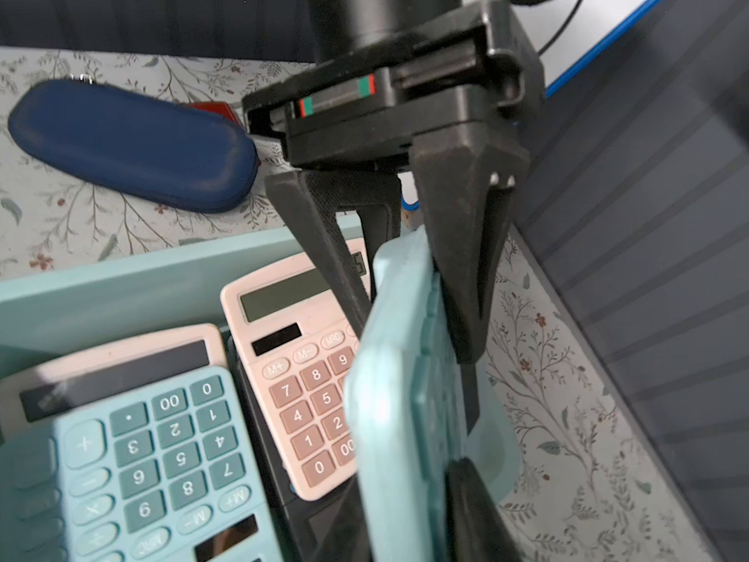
(1) If the hand keeps moving straight where it points, how far until the fingertips are level with the mint calculator seen at (134, 517)? I need it in mm. Just the number.
Solution: 62
(2) Quick sanity check: is the pink calculator seen at (291, 332) closer than 400 mm to the end effector tips?
Solution: yes
(3) Which direction, left or right, aligns the end effector with the mint calculator seen at (134, 517)?
Solution: left
